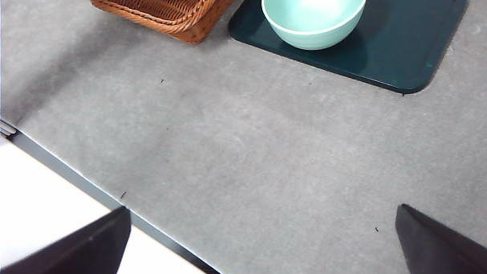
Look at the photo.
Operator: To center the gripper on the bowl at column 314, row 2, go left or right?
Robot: Right.
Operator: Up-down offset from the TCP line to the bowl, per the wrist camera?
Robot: 5.6 cm up.
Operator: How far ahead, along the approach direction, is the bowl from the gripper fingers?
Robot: 39.1 cm.
